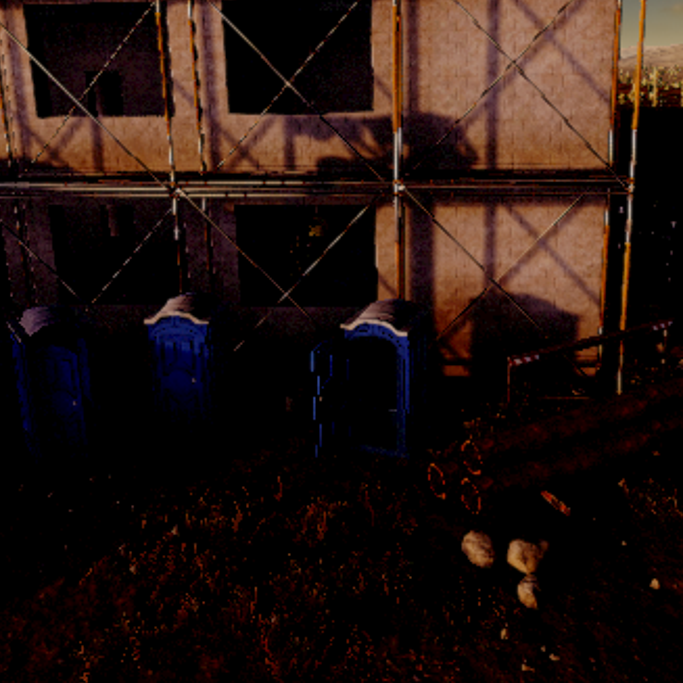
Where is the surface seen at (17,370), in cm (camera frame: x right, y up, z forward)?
(-555, -40, 1214)

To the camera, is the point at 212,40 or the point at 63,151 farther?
the point at 63,151

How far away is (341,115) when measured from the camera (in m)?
12.7

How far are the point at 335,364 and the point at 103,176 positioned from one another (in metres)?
6.44

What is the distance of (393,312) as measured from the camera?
11.0m

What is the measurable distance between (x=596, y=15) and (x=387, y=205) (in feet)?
17.5

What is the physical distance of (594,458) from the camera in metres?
10.3

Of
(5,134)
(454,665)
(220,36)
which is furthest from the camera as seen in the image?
(5,134)

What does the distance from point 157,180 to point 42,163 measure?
145 inches

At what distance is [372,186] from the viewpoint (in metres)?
11.4

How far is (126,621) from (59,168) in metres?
9.39

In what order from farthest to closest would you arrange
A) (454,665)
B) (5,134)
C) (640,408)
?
(5,134) → (640,408) → (454,665)

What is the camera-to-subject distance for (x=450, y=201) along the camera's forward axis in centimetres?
1300

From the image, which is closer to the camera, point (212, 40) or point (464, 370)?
point (212, 40)

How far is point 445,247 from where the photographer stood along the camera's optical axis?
1336cm

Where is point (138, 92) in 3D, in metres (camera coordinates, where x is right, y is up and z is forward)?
(-6.51, 8.03, 20.94)

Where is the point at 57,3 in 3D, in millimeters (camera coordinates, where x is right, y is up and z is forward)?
(-5593, 6672, 12647)

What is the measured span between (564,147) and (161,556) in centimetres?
972

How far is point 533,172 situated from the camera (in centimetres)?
1255

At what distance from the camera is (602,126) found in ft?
39.5

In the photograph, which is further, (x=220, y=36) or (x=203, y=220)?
(x=203, y=220)

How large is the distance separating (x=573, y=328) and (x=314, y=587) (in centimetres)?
776

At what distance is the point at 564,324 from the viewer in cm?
1360
